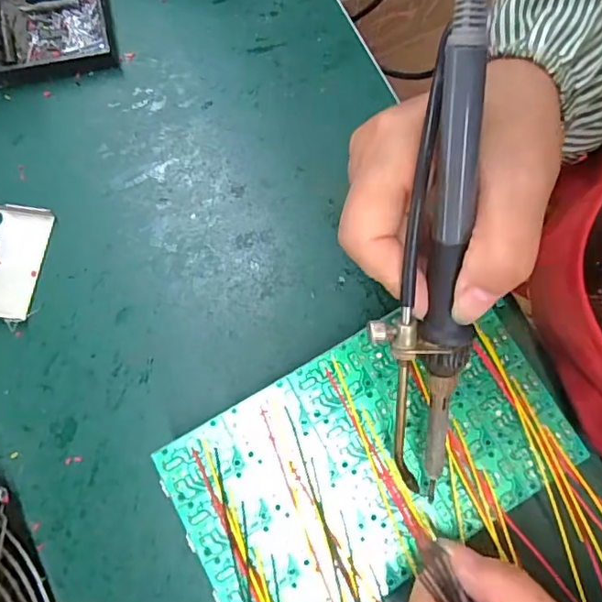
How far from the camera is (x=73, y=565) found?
0.303 meters

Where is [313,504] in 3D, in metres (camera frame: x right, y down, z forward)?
(0.006, 0.091, 0.254)

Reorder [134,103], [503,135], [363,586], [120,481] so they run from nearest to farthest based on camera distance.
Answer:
[503,135] → [363,586] → [120,481] → [134,103]

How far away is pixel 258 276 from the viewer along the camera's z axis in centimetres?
32.7

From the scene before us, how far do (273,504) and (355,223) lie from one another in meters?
0.141

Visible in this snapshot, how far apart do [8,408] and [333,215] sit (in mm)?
219

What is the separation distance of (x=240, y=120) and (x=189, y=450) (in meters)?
0.211

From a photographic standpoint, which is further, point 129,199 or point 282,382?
point 129,199

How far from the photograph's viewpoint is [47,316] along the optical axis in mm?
326

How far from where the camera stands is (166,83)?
352mm

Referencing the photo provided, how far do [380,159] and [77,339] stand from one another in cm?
22.6

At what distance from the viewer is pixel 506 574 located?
21.9 centimetres

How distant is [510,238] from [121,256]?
243 millimetres

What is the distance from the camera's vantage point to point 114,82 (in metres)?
0.356

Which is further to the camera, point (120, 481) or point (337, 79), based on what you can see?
point (337, 79)

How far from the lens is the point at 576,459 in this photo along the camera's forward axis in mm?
252

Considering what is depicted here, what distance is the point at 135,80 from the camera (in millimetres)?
355

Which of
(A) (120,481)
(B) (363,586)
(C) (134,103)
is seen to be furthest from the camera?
(C) (134,103)

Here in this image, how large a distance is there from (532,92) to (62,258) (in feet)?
0.918

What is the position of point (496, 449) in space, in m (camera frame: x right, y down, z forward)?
(0.092, 0.069, 0.255)

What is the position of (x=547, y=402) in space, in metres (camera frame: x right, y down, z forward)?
(0.120, 0.048, 0.258)

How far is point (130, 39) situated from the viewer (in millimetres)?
357

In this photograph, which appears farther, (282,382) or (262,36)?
(262,36)
